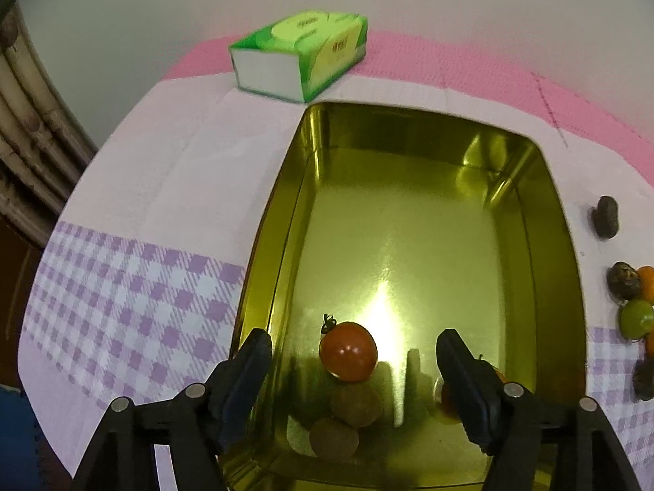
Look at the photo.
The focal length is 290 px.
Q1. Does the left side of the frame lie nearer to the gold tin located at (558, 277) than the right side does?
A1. No

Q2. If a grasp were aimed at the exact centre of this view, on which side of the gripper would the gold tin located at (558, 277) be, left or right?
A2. Right

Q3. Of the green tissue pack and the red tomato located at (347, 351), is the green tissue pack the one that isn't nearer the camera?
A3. Yes

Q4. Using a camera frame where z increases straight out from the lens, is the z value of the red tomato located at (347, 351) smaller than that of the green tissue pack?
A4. Yes

